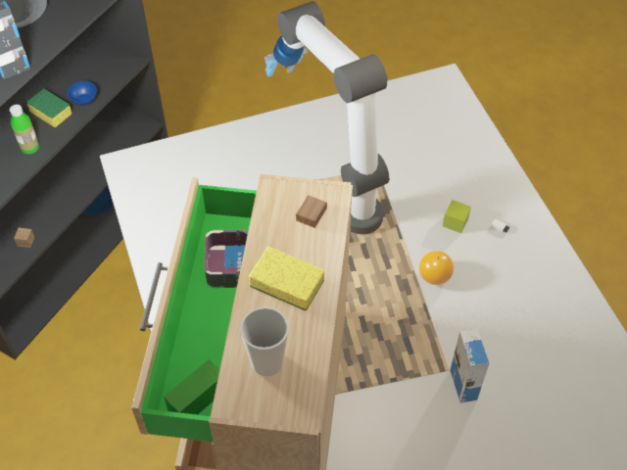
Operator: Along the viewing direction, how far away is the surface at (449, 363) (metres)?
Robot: About 2.07 metres.
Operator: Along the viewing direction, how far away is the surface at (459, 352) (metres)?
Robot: About 1.95 metres.
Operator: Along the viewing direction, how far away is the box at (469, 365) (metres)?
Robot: About 1.89 metres.
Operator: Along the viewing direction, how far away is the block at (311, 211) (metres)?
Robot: About 1.70 metres.
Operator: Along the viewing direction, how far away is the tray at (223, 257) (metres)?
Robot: About 1.80 metres.
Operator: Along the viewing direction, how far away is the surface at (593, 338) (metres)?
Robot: About 2.11 metres.
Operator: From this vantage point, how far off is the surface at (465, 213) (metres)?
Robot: About 2.26 metres.
